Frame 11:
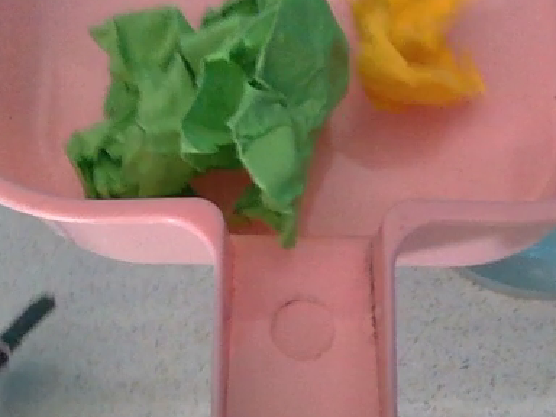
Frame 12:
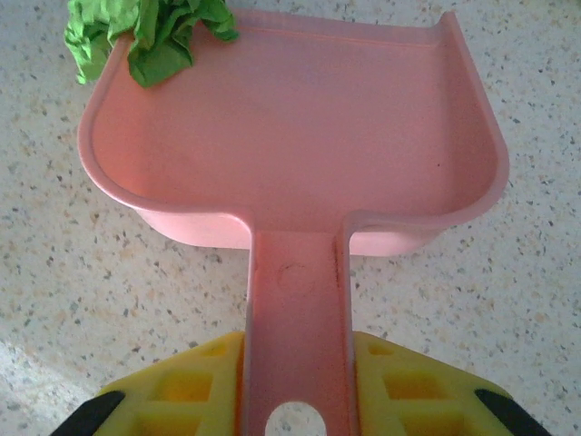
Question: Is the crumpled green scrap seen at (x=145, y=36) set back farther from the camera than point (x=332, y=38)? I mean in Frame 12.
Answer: no

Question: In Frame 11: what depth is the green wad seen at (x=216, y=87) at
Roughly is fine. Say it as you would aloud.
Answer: eleven centimetres

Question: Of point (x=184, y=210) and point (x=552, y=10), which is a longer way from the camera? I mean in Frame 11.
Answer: point (x=552, y=10)

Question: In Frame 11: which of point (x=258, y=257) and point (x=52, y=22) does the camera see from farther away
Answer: point (x=52, y=22)

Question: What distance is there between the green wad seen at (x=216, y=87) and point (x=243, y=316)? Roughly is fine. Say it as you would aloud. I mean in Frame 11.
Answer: four centimetres

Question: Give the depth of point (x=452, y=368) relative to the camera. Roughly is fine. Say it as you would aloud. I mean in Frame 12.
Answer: seven centimetres

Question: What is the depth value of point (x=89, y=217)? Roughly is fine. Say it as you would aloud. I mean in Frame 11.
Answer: nine centimetres

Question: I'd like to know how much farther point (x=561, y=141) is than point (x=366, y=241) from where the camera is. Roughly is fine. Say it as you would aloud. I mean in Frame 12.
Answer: seven centimetres

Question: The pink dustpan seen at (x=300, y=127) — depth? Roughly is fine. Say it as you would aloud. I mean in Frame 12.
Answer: fifteen centimetres

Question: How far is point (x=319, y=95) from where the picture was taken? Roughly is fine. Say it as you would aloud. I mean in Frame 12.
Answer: sixteen centimetres

